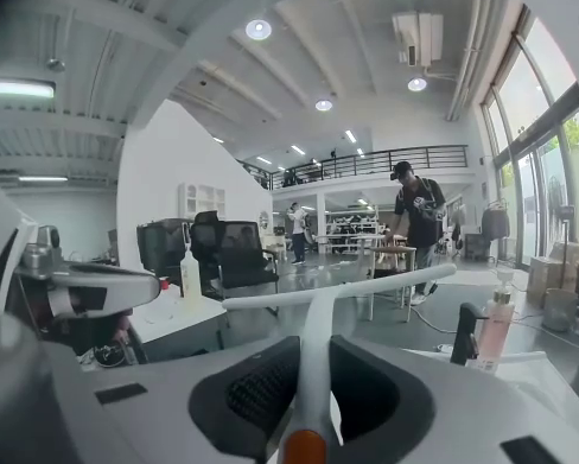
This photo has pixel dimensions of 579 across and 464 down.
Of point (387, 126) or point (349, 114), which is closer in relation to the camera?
point (387, 126)

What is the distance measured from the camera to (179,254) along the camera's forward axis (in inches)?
84.44

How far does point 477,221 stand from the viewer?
343.7 cm

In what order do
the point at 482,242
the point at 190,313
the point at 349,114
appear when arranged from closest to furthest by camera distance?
the point at 190,313 → the point at 482,242 → the point at 349,114

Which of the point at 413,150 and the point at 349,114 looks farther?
the point at 349,114

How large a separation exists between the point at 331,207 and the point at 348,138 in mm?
2771

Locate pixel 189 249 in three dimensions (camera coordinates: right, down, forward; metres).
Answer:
(-0.539, 0.088, 0.916)

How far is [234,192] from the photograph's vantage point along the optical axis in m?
4.49

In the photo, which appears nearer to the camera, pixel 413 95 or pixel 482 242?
pixel 482 242

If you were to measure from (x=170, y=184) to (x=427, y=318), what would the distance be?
4430mm

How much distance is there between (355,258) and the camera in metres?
4.96

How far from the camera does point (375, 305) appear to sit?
1.70m

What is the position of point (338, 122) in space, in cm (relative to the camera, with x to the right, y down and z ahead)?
(173.9, -419.4, 611.5)

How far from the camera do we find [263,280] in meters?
1.57

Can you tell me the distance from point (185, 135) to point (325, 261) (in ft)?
14.89

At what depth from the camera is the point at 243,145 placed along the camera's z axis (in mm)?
8285

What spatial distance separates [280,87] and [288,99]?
685 millimetres

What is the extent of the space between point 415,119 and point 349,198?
3668mm

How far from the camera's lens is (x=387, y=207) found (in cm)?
627.2

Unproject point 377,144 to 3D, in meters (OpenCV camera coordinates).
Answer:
(2.932, -3.099, 5.387)

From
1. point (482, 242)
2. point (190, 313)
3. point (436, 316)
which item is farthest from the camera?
point (482, 242)

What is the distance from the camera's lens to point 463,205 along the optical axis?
13.867ft

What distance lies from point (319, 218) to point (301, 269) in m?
3.02
